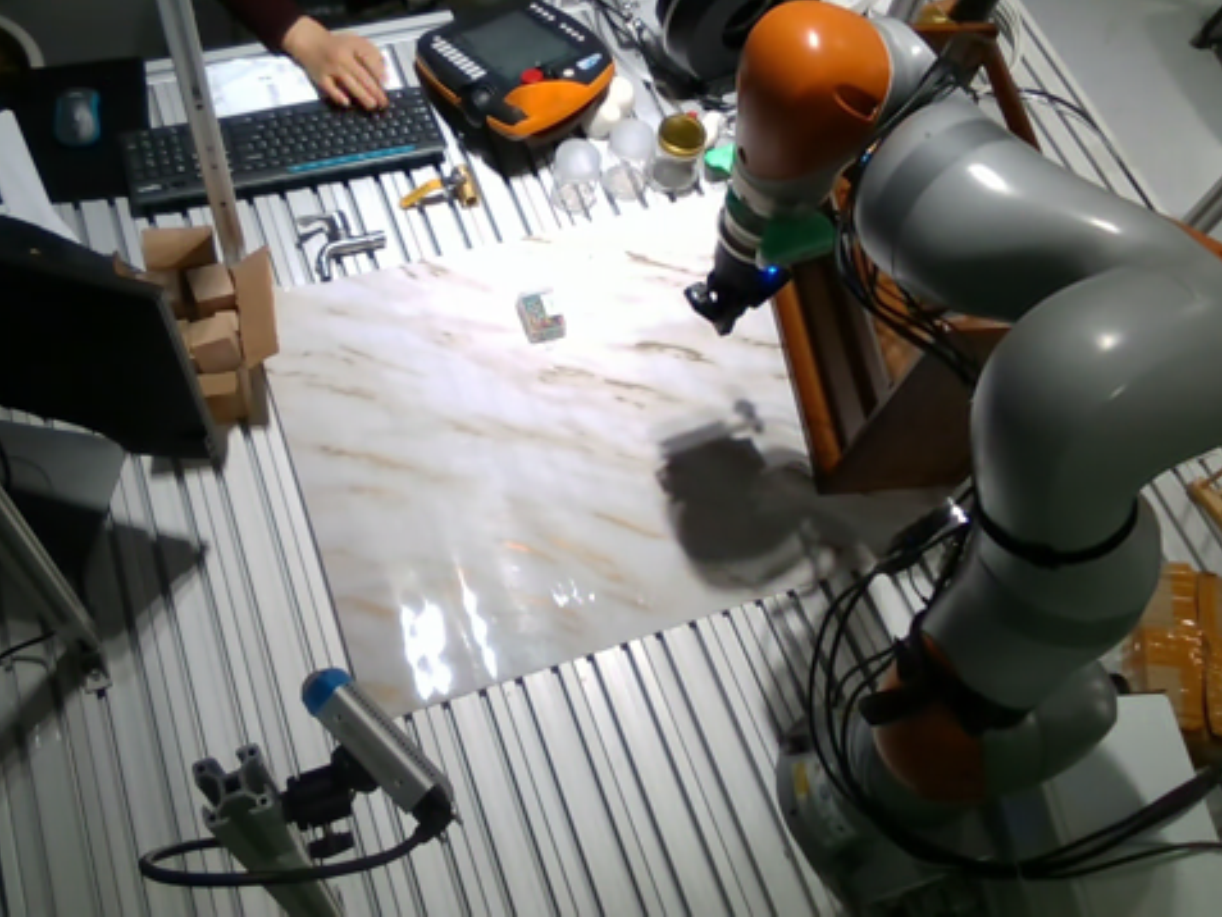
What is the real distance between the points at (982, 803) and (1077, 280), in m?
0.445
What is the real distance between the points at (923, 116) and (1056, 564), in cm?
34.6
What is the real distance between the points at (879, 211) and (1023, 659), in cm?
35.8
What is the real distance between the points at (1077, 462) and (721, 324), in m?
0.631
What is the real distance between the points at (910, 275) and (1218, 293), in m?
0.212
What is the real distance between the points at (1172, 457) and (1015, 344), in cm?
11.9
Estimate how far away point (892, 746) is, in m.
0.977
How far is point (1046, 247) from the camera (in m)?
0.815
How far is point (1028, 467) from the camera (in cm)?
74.4
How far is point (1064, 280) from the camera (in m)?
0.820
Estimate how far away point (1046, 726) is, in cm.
96.1
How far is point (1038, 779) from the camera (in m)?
0.967
